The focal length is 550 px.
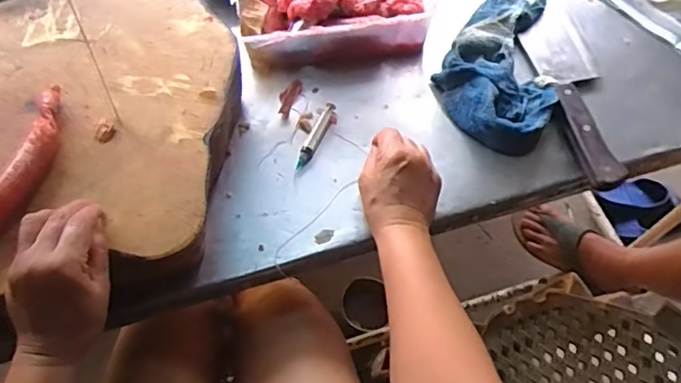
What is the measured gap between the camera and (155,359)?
0.581m

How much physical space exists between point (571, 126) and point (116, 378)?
0.563m

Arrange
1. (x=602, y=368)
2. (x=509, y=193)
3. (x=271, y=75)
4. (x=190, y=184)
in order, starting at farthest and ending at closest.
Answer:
1. (x=602, y=368)
2. (x=271, y=75)
3. (x=509, y=193)
4. (x=190, y=184)

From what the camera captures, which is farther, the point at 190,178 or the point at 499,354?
the point at 499,354

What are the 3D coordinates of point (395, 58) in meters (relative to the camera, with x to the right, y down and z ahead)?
(0.068, -0.170, 0.714)

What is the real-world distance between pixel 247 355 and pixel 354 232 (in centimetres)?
19.5

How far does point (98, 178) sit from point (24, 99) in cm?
14.3

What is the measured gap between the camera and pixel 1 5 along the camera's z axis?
0.626 metres

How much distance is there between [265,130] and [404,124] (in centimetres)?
16.7

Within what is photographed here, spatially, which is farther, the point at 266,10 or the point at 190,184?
the point at 266,10

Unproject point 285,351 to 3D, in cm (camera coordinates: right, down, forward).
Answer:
(-6.1, 17.2, 59.6)

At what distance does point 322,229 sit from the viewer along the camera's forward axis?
599 millimetres

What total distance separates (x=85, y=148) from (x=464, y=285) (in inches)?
42.22

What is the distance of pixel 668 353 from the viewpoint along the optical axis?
802mm

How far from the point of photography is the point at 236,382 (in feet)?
2.059

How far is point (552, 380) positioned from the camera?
788 mm

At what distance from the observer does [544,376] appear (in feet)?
2.586

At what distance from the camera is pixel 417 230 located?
54.5 cm

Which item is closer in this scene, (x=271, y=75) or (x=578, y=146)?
(x=578, y=146)

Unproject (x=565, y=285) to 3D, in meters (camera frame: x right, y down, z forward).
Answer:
(0.332, 0.140, 0.853)

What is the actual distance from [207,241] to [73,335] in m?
0.177

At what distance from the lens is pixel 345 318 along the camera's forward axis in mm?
1229

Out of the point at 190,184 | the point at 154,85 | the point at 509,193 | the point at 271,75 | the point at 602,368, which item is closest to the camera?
the point at 190,184
